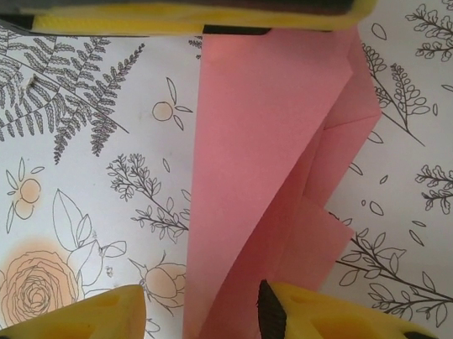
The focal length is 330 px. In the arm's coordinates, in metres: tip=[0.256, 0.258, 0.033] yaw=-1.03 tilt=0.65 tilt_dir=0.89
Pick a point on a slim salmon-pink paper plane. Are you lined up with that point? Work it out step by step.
Slim salmon-pink paper plane: at (246, 230)
Spot straight below the gripper: (209, 294)
Offset right in the picture: about 0.012 m
Offset up in the picture: about 0.018 m
Picture right, in the arm's axes = (cos(yaw), sin(yaw)) = (cos(-1.03), sin(-1.03)) = (0.515, -0.857)
Picture up, in the arm's axes = (-sin(yaw), cos(yaw)) = (0.857, 0.515)
Move = offset right * picture right + offset up * picture up = 0.012 * (0.515, -0.857) + 0.018 * (0.857, 0.515) = (0.022, -0.001) m
New position = tip + move = (0.256, 0.258) + (0.022, -0.001) = (0.278, 0.257) m
Length of the move = sqrt(0.022^2 + (-0.001)^2) = 0.022 m
Lined up (within 0.02 m)? 0.022 >= 0.02, so no
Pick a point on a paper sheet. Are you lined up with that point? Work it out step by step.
Paper sheet: at (47, 232)
Spot straight below the gripper: (209, 294)
Offset right in the picture: about -0.073 m
Offset up in the picture: about 0.019 m
Picture right, in the arm's axes = (cos(yaw), sin(yaw)) = (cos(-1.03), sin(-1.03)) = (0.515, -0.857)
Picture up, in the arm's axes = (-sin(yaw), cos(yaw)) = (0.857, 0.515)
Move = offset right * picture right + offset up * picture up = -0.073 * (0.515, -0.857) + 0.019 * (0.857, 0.515) = (-0.021, 0.072) m
New position = tip + move = (0.256, 0.258) + (-0.021, 0.072) = (0.235, 0.330) m
Length of the move = sqrt((-0.021)^2 + 0.072^2) = 0.075 m
Lined up (within 0.02 m)? 0.075 >= 0.02, so no
